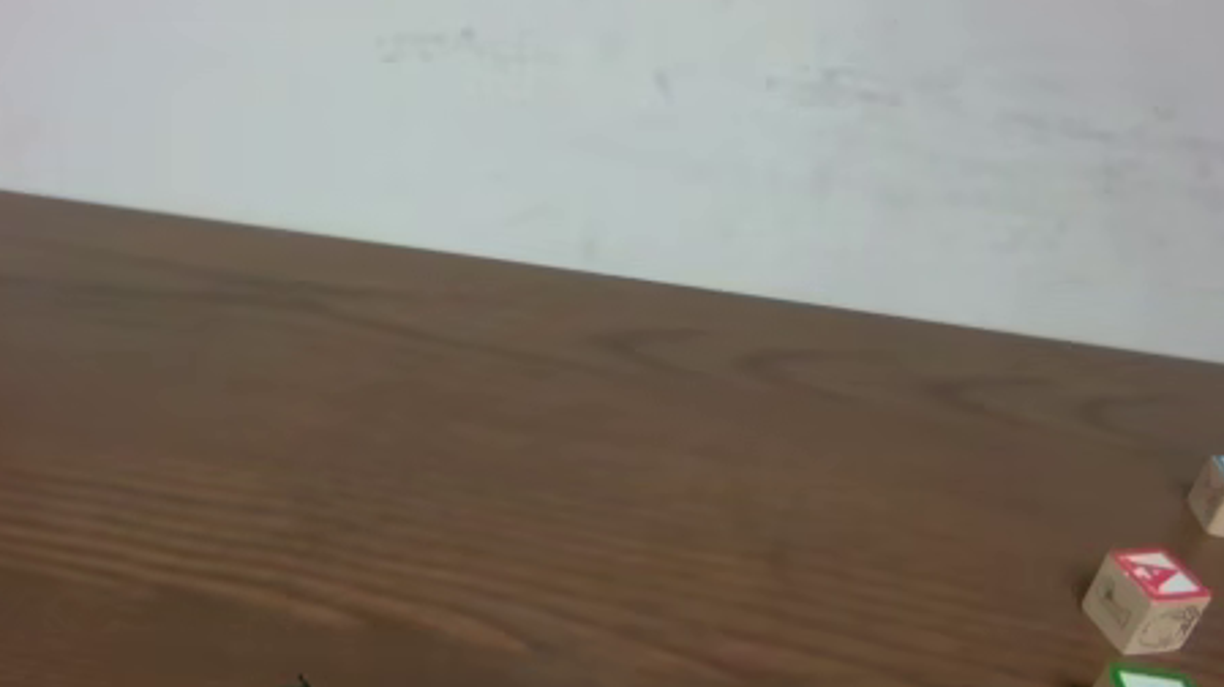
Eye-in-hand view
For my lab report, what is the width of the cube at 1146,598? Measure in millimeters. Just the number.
44
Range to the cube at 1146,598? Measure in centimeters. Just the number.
34.1
